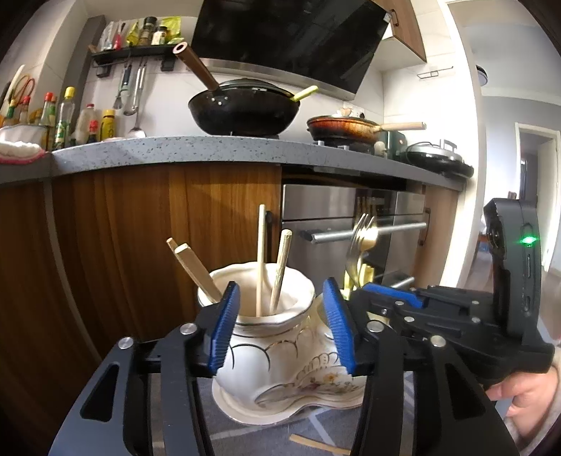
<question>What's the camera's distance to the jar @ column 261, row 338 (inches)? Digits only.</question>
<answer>4.9</answer>
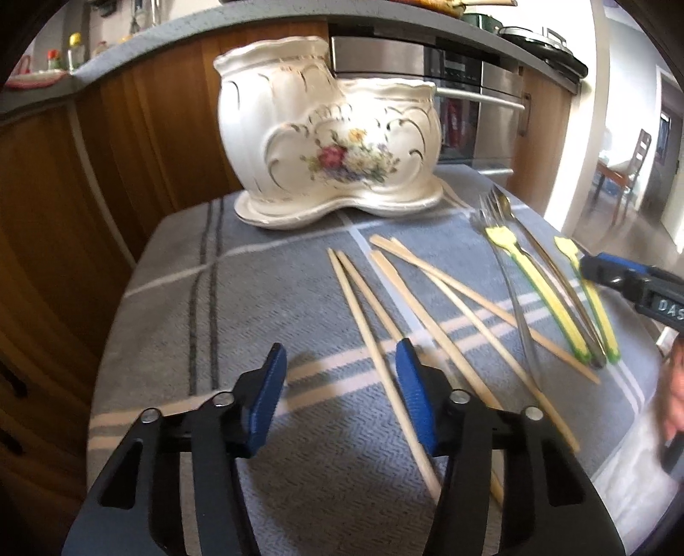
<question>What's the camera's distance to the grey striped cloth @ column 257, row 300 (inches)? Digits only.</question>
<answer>6.4</answer>
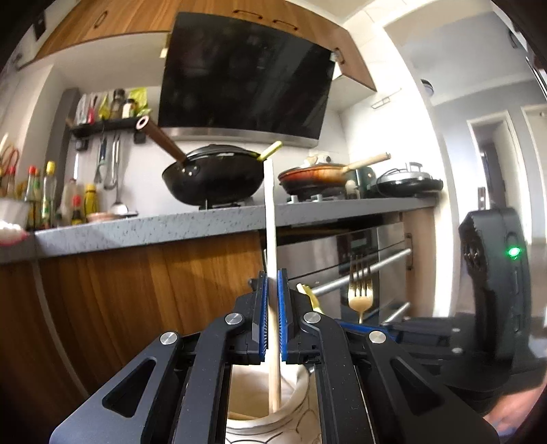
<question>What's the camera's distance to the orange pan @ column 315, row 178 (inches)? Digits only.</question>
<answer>30.7</answer>
